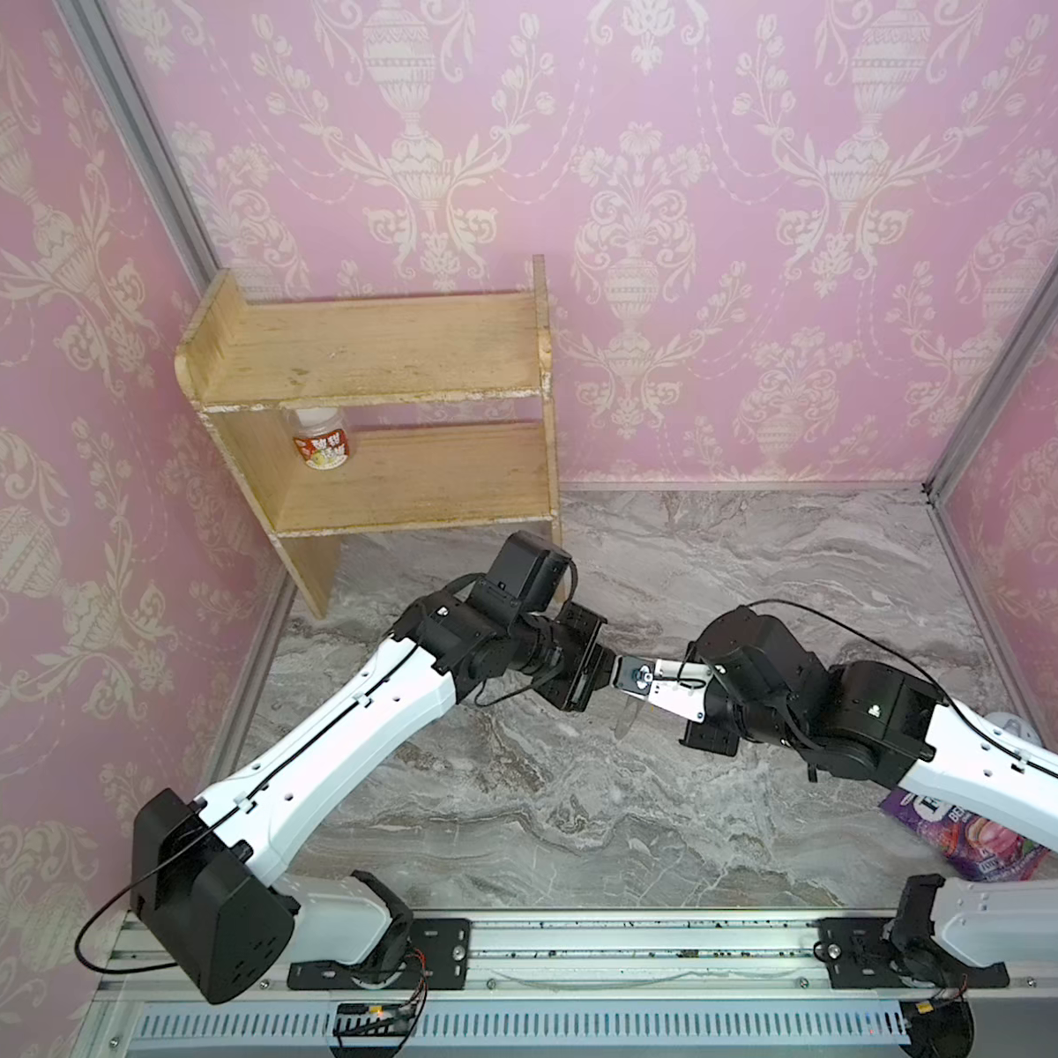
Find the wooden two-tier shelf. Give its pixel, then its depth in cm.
(394, 413), 115.7 cm
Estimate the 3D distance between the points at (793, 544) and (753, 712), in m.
0.655
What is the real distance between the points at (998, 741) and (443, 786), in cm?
66.7
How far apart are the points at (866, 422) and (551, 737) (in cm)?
77.4
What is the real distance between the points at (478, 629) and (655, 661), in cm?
16.4
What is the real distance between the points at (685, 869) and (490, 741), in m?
0.307
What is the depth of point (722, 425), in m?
1.169
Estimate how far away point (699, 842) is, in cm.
82.9
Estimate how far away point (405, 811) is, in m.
0.855
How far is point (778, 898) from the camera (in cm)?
78.6
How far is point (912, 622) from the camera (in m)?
1.045
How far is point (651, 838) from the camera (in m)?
0.832
